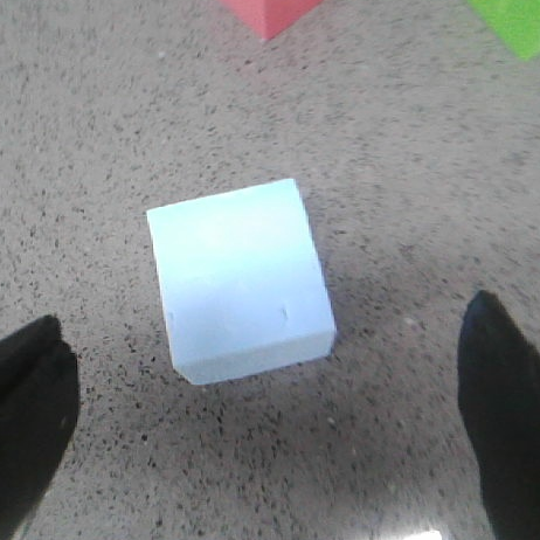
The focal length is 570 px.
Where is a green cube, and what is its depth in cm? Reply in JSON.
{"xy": [533, 16], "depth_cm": 29.3}
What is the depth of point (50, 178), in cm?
29.4
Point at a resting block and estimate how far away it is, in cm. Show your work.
Pixel: (246, 300)
Edge pixels: (161, 300), (319, 266)
Apparent size = sqrt((319 - 161)^2 + (300 - 266)^2) = 162 px
True size ≈ 5.8 cm
Depth = focal length * true size / apparent size = 570 * 5.8 / 162 = 20.4 cm
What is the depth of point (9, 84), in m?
0.316
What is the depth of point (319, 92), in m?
0.310
